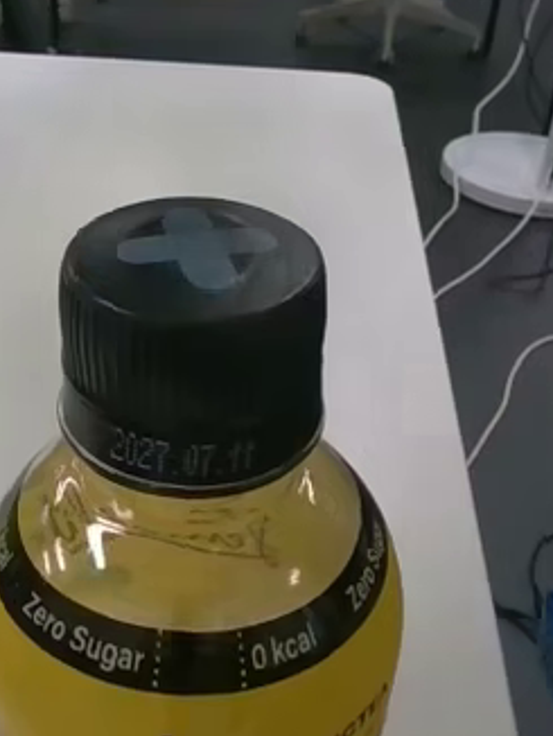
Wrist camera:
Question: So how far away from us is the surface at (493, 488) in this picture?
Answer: 146 cm

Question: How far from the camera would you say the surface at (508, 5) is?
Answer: 369 cm

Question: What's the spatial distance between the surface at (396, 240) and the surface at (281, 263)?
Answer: 46 cm

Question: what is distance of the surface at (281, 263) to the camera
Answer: 10 cm

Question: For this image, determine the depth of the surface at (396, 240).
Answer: 54 cm

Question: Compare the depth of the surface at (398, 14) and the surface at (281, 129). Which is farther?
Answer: the surface at (398, 14)

